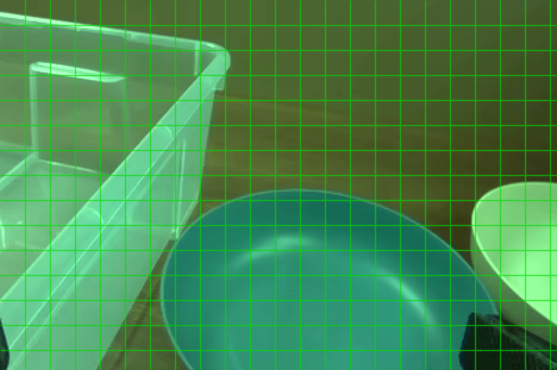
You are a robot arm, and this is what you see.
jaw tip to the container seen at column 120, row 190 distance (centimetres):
13
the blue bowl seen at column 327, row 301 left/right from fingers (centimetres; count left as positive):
-6
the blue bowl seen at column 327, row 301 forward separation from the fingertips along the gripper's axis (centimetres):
19
